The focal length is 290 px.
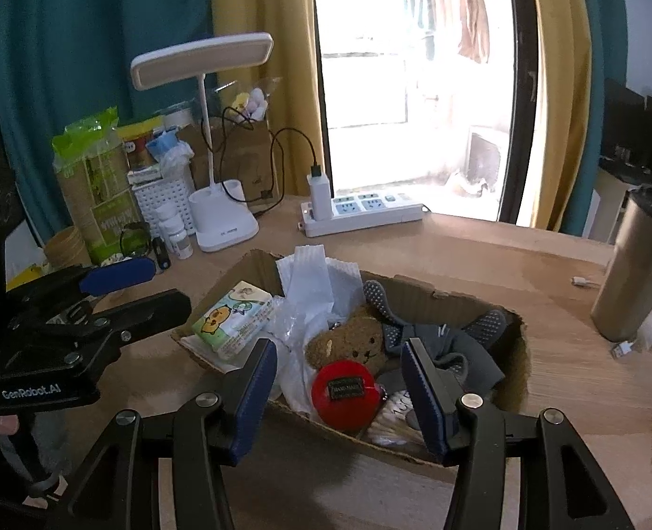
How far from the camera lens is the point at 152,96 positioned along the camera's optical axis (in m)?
0.505

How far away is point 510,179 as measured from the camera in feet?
3.369

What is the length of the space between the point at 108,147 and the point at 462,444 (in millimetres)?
547

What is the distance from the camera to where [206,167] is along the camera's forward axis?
18.73 inches

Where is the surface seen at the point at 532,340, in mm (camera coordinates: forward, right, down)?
(233, 209, 77)

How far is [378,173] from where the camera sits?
2.050 metres

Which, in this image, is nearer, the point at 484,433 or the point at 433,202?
the point at 484,433

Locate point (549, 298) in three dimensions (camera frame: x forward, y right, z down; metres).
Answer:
(0.272, 0.268, 0.040)

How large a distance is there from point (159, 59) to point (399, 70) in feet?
5.049

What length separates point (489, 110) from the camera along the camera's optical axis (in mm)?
1242

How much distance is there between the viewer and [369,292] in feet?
0.761

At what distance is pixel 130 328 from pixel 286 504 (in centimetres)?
16.2

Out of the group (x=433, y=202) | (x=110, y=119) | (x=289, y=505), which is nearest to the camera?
(x=289, y=505)

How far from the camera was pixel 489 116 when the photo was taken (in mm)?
1270

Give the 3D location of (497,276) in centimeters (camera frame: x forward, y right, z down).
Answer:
(31.7, 21.3, 1.4)

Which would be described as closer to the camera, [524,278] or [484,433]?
[484,433]

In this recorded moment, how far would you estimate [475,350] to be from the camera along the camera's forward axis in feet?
0.597

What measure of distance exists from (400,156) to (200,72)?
187.4cm

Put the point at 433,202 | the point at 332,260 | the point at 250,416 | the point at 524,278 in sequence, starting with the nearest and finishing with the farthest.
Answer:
the point at 250,416 → the point at 332,260 → the point at 524,278 → the point at 433,202

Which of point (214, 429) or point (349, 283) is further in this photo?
point (349, 283)

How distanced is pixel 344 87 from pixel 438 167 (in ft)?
2.739

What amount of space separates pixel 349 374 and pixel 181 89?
0.685 m

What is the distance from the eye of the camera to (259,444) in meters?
0.196
